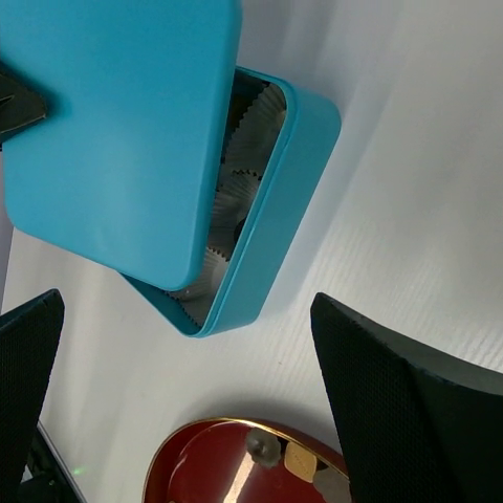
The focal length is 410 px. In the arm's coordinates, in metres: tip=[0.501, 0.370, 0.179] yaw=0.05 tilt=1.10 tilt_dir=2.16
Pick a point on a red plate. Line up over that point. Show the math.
Red plate: at (204, 465)
Going straight down, the gripper lands at: (363, 280)
Error right in the image ≈ -0.142 m
Error up in the image ≈ -0.174 m
Image right, in the arm's axes = (cos(yaw), sin(yaw)) = (cos(0.05), sin(0.05)) = (0.999, 0.050)
Image up, in the arm's axes = (-sin(yaw), cos(yaw)) = (-0.050, 0.999)
Move = error right × image right + error up × image up = -0.142 × (0.999, 0.050) + (-0.174) × (-0.050, 0.999) = (-0.133, -0.181) m
Target = tip + move = (0.501, 0.370) + (-0.133, -0.181) = (0.368, 0.189) m
Length of the move = √((-0.133)² + (-0.181)²) = 0.225 m
Lined up already (within 0.02 m)? 0.225 ≥ 0.02, so no
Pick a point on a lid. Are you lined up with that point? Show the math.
Lid: at (111, 178)
Going straight down, the gripper lands at: (363, 280)
Error right in the image ≈ -0.117 m
Error up in the image ≈ 0.064 m
Image right, in the arm's axes = (cos(yaw), sin(yaw)) = (cos(0.05), sin(0.05)) = (0.999, 0.050)
Image up, in the arm's axes = (-sin(yaw), cos(yaw)) = (-0.050, 0.999)
Move = error right × image right + error up × image up = -0.117 × (0.999, 0.050) + 0.064 × (-0.050, 0.999) = (-0.120, 0.058) m
Target = tip + move = (0.501, 0.370) + (-0.120, 0.058) = (0.381, 0.428) m
Length of the move = √((-0.120)² + 0.058²) = 0.133 m
Lined up (within 0.02 m)? 0.133 ≥ 0.02, so no
